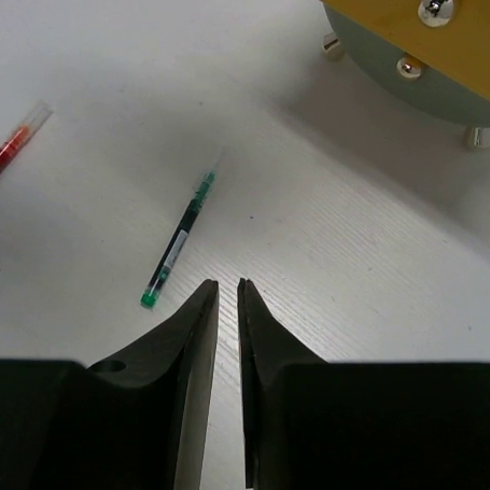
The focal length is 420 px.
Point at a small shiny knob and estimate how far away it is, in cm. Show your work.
Pixel: (437, 5)
Opposite edges: (418, 9), (455, 9)
Span in the image = 455 − 418 = 37 px
True span ≈ 1.9 cm
Distance = focal length × true span / span in the image = 420 × 1.9 / 37 = 21.6 cm
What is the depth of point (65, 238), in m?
0.306
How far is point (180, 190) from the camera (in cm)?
33.0
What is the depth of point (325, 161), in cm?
35.2
